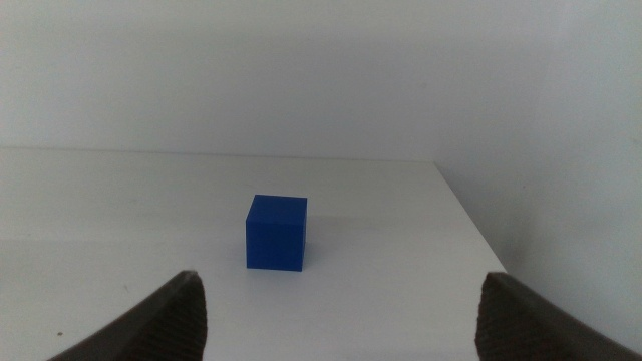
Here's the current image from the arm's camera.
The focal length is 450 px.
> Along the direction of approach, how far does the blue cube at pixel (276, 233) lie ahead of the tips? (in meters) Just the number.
0.254
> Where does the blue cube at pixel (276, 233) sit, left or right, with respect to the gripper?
left
